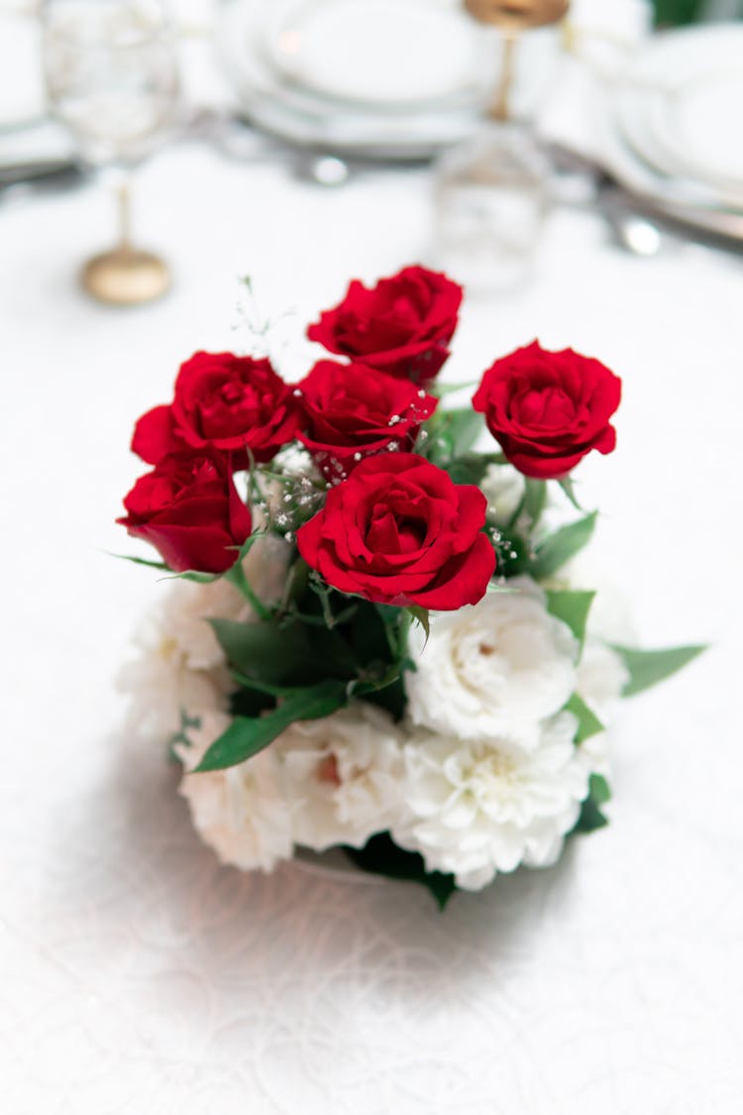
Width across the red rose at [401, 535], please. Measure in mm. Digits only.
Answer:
63
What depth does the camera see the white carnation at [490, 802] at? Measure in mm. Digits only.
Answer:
641
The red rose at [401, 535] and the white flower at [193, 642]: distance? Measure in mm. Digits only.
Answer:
137
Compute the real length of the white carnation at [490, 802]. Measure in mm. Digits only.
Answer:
75
